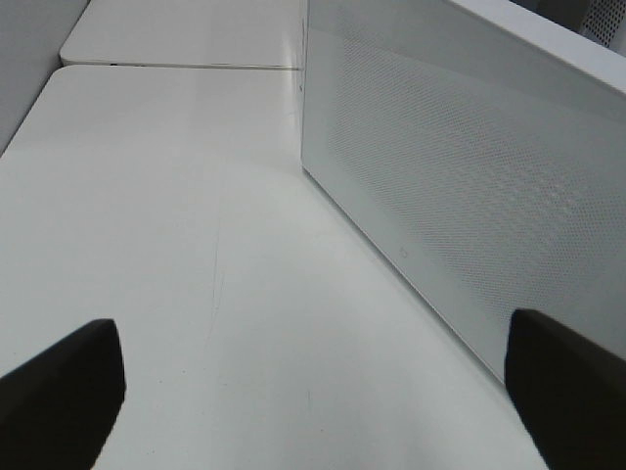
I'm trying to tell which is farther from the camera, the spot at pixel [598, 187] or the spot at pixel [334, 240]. The spot at pixel [334, 240].
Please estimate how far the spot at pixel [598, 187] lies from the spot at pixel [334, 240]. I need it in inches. 9.7 in.
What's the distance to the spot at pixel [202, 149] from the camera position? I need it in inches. 20.5 in.
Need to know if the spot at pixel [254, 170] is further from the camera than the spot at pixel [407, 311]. Yes.
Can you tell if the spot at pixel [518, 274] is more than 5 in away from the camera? Yes.
